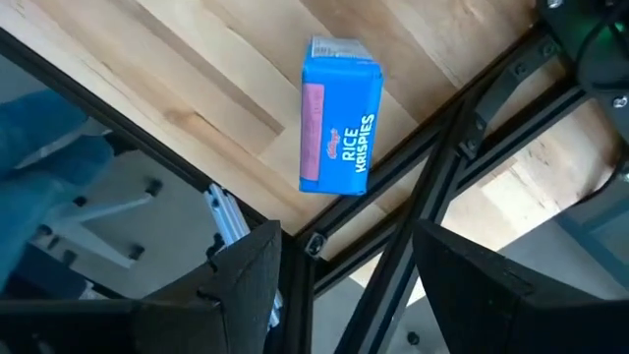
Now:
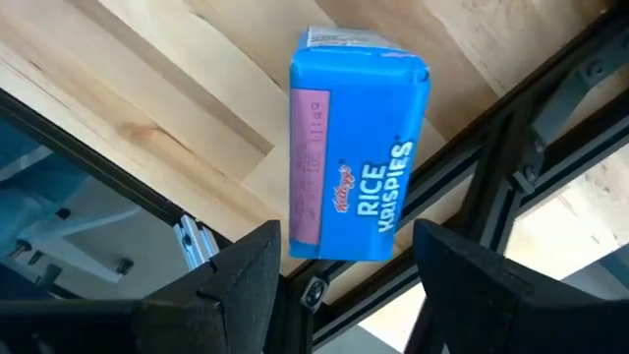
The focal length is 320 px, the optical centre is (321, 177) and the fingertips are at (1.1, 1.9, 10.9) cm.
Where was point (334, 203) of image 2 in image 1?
[327, 152]
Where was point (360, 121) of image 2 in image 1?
[342, 102]
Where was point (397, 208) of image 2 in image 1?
[367, 157]
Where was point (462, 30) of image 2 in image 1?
[427, 40]
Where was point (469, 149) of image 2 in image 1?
[432, 131]
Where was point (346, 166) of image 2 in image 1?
[334, 129]
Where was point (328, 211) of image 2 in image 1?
[324, 158]
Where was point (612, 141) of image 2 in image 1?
[542, 122]
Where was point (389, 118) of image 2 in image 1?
[360, 100]
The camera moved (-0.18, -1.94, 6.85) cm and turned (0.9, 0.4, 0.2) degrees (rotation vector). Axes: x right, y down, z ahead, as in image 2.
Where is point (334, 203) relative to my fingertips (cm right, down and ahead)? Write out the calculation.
Match in image 1: (327, 152)
Lens distortion: small
Without the rotation = (327, 152) rotated by (-0.9, -0.4, -0.2) degrees = (325, 157)
Parallax in y = 157 - 203 = -46 px
Pixels from centre = 157 - 177 = -20 px
Depth = (focal length × move down - pixels from centre × move ahead) / parallax = (320 × (-1.94) - (-20) × 6.85) / (-46) = (-620.8 - (-137)) / (-46) = -483.8 / (-46) = 10.5 cm
Right of the camera = (x - centre x) × depth / focal length = (334 - 321) × 10.5 / 320 = 0.4 cm
Down from the camera = (y - centre y) × depth / focal length = (203 - 177) × 10.5 / 320 = 0.9 cm
From the fingertips = (right, down, depth) - fingertips = (0.4, 0.9, 10.5) - (1.1, 1.9, 10.9) = (-0.7, -1.0, -0.4) cm
If I closed now, would that point be between the fingertips? maybe
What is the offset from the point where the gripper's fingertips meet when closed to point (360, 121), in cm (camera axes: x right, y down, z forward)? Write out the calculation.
Match in image 1: (342, 102)
Lens distortion: small, but the point shifts too little to triangulate reliably
Estimated depth ≈ 9.4 cm
Right of the camera = (x - centre x) × depth / focal length = (360 - 321) × 9.4 / 320 = 1.1 cm
Down from the camera = (y - centre y) × depth / focal length = (121 - 177) × 9.4 / 320 = -1.6 cm
From the fingertips = (right, down, depth) - fingertips = (1.1, -1.6, 9.4) - (1.1, 1.9, 10.9) = (0.0, -3.5, -1.5) cm
If I closed now, would that point be between the fingertips? no
